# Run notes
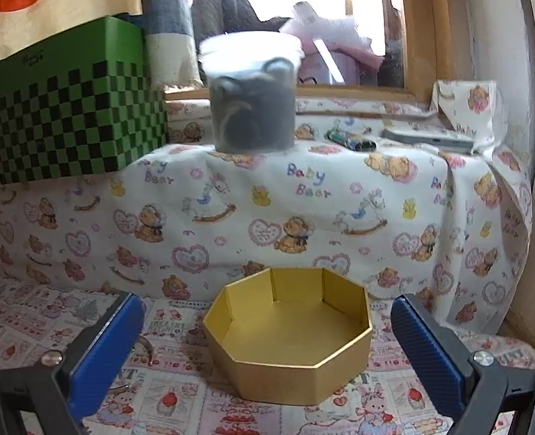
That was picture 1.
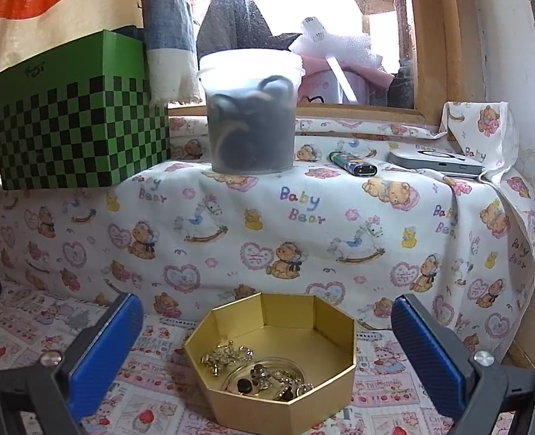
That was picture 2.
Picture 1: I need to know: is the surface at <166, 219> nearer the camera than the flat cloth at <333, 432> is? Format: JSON {"result": false}
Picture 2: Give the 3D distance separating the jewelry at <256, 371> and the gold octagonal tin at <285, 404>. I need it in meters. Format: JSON {"result_m": 0.061}
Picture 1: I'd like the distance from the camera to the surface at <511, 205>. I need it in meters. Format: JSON {"result_m": 0.234}
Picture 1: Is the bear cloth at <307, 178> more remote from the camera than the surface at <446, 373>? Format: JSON {"result": true}
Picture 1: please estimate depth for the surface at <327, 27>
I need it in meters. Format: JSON {"result_m": 0.361}
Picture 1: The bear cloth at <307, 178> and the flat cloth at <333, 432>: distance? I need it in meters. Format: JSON {"result_m": 0.187}
